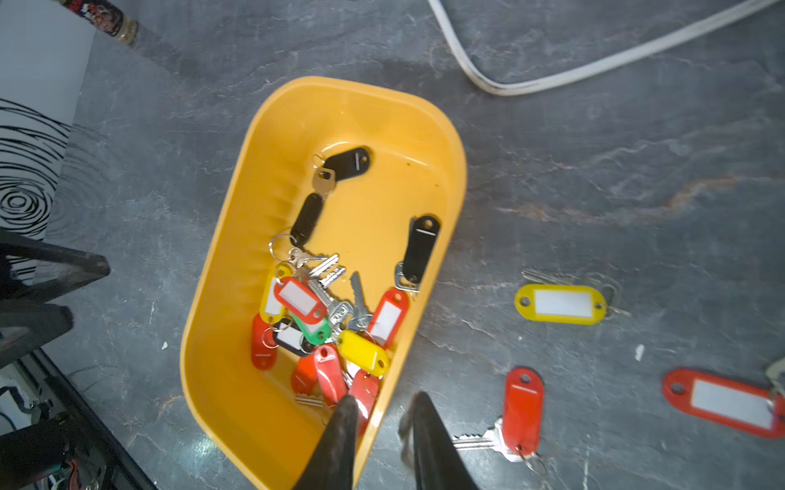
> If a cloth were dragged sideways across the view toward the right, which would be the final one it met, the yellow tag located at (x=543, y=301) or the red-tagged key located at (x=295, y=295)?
the yellow tag
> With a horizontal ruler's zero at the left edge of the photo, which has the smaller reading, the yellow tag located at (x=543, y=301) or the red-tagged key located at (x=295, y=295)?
the red-tagged key
